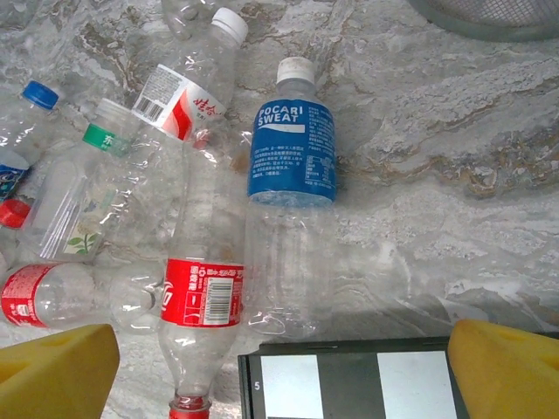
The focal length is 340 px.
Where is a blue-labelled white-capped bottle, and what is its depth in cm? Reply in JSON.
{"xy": [293, 148], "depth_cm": 23.5}
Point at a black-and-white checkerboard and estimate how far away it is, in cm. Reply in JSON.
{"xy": [350, 384], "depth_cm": 21.6}
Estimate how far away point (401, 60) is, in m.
0.279
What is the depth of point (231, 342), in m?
0.258
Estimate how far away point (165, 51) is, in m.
0.372
